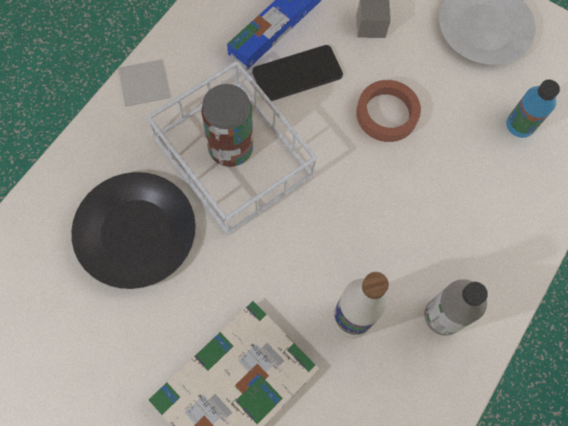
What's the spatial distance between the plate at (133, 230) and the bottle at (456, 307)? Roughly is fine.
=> 0.50 m
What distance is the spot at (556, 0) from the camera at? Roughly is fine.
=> 2.32 m
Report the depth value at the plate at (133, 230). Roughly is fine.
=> 1.02 m
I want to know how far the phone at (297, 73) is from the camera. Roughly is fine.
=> 1.12 m
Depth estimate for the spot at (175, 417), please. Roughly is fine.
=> 0.92 m
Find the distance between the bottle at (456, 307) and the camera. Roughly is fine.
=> 0.87 m
